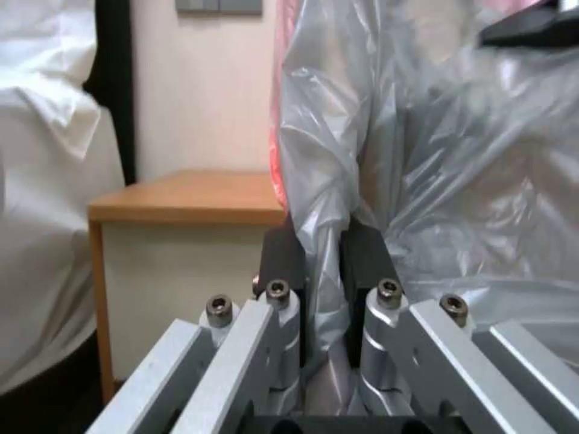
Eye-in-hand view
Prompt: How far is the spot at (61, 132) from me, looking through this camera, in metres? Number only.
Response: 0.372

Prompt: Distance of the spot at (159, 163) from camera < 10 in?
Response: no

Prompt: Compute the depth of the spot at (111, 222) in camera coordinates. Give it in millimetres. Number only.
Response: 313

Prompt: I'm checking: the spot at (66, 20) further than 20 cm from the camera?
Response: yes

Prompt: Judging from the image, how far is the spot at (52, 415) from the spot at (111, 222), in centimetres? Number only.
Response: 22.3

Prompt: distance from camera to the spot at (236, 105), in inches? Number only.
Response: 24.6

